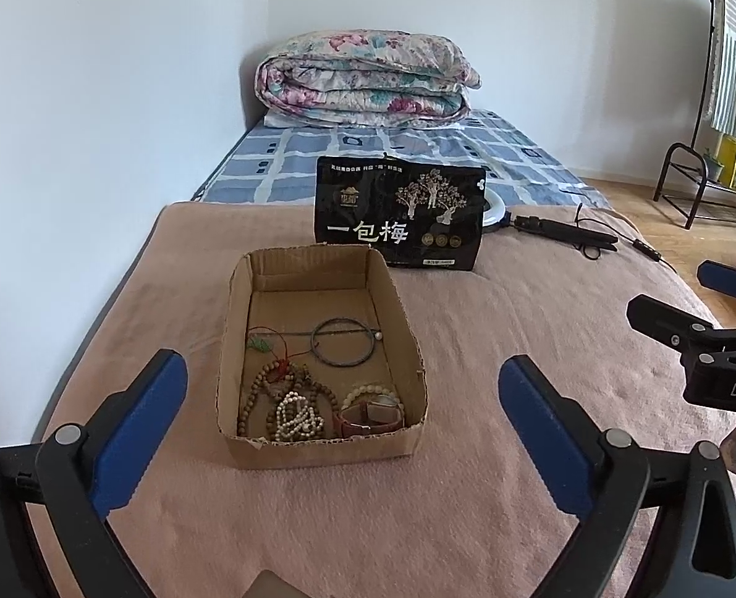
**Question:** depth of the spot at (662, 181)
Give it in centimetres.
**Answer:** 158.4 cm.

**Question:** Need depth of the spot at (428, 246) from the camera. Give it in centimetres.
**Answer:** 52.4 cm.

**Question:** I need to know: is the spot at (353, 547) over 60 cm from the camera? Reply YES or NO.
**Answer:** NO.

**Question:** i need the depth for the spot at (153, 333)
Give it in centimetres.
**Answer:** 40.7 cm.

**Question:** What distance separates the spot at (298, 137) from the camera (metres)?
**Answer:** 1.041 m.

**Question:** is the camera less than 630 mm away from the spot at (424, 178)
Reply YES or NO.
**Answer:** YES.

